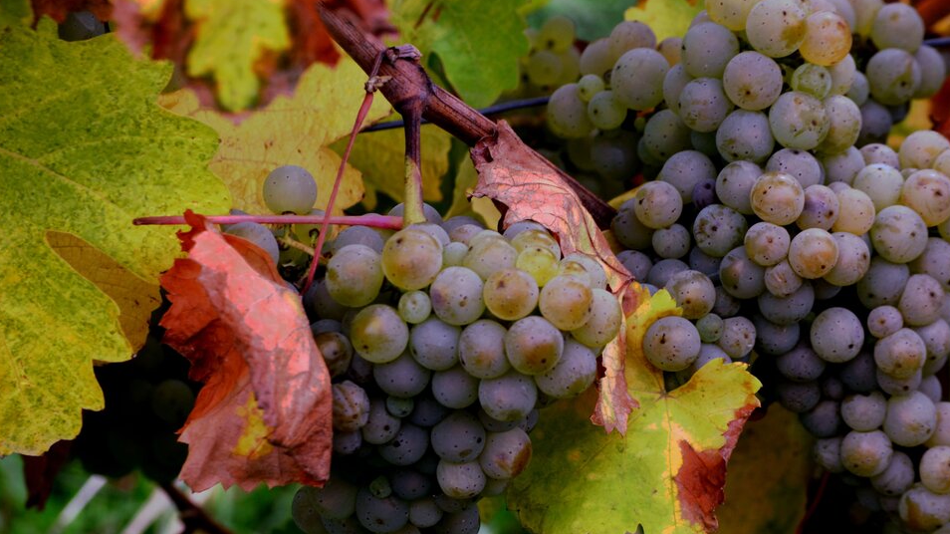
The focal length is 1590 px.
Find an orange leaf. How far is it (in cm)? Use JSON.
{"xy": [573, 235], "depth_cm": 41.9}
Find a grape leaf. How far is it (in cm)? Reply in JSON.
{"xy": [637, 458], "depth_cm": 42.9}
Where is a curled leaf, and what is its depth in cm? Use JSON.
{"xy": [247, 368], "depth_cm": 36.9}
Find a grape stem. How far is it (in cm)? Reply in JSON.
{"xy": [433, 99], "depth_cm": 42.2}
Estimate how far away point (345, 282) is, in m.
0.378
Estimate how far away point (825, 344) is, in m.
0.446
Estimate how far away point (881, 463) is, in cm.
46.1
